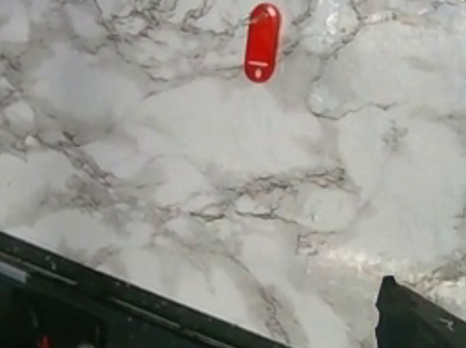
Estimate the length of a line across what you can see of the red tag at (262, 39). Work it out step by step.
True size ≈ 4.8 cm
Endpoints: (259, 82), (265, 5)
Size in the image = sqrt((265 - 259)^2 + (82 - 5)^2) = 77 px
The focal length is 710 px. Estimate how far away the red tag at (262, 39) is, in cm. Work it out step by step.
Distance = focal length * true size / size in the image = 710 * 4.8 / 77 = 44.3 cm
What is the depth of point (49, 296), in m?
0.604
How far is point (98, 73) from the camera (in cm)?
55.4
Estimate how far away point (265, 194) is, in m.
0.458
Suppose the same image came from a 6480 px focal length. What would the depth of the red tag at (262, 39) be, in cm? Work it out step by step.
Distance = focal length * true size / size in the image = 6480 * 4.8 / 77 = 403.9 cm
